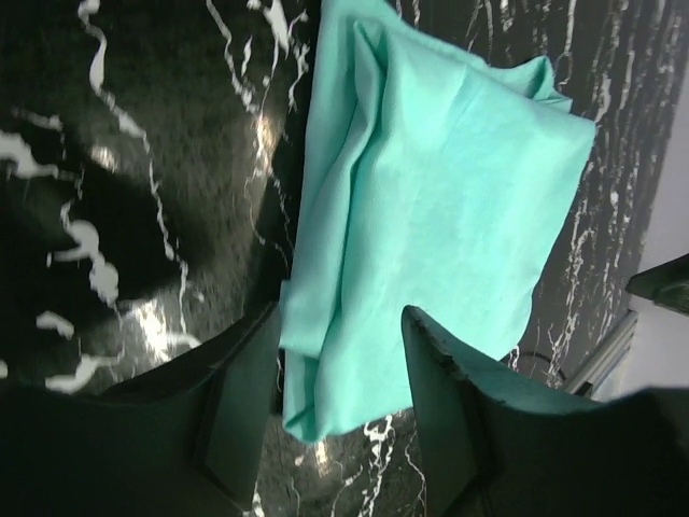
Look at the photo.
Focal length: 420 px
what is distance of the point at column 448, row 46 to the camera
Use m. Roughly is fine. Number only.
0.21
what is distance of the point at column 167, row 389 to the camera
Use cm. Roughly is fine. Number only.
7
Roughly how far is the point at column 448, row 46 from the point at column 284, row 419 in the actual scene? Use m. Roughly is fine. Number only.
0.20
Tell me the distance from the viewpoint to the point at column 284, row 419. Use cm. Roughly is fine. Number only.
20
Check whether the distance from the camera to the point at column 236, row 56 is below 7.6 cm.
nope
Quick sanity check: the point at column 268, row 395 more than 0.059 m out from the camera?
yep
